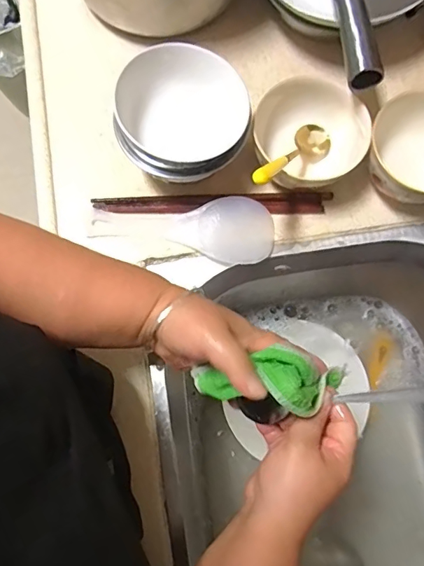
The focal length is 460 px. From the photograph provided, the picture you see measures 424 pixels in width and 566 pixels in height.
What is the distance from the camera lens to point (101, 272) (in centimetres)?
34.2

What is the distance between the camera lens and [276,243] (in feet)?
1.671

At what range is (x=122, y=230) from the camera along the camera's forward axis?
0.501m

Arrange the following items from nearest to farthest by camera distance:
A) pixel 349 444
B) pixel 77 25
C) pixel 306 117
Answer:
pixel 349 444, pixel 306 117, pixel 77 25

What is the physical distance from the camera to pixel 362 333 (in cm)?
64.5

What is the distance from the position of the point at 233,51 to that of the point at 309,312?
0.346 m

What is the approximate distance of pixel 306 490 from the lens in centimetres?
33.3

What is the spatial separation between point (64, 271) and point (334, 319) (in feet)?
1.395

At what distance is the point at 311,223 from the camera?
516 millimetres

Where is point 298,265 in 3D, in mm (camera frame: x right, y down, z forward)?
(95, -19, 520)

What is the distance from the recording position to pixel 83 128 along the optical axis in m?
1.023

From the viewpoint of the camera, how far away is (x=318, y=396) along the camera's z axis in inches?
14.65

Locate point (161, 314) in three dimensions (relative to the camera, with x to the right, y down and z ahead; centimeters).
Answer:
(-3.9, 2.4, 34.8)

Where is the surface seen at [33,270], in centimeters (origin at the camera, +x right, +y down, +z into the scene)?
(-12.6, -0.9, 31.7)

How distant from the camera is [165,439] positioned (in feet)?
1.484

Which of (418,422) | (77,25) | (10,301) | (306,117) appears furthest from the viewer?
(77,25)

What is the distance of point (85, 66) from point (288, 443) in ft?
2.934

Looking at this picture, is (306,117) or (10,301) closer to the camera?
(10,301)

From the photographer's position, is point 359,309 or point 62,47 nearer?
point 359,309

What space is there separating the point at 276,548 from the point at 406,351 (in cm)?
39.8

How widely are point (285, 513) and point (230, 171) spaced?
33.4 cm

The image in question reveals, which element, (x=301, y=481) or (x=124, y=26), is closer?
(x=301, y=481)

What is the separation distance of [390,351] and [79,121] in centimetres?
79.2
